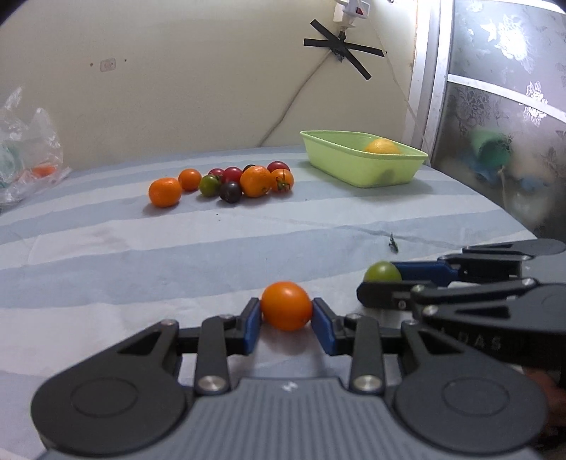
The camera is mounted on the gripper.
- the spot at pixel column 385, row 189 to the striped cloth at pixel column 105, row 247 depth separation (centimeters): 15
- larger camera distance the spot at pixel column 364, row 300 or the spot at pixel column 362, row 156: spot at pixel column 362, row 156
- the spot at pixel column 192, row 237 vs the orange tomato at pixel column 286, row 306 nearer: orange tomato at pixel column 286, row 306
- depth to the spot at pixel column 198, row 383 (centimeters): 6
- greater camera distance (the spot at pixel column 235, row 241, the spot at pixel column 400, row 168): spot at pixel column 400, row 168
